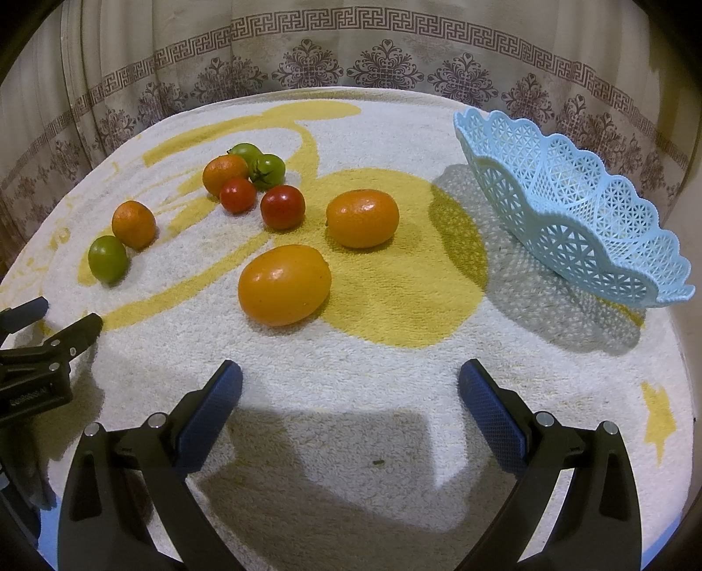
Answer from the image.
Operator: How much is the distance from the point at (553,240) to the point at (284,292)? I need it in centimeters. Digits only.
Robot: 11.9
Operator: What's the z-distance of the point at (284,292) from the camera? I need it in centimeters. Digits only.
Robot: 10.9
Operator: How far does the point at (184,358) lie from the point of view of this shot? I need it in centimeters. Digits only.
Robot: 11.5
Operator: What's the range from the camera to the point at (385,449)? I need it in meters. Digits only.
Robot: 0.093
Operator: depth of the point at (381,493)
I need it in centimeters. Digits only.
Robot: 8.1
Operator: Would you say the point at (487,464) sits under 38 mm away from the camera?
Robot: Nope.
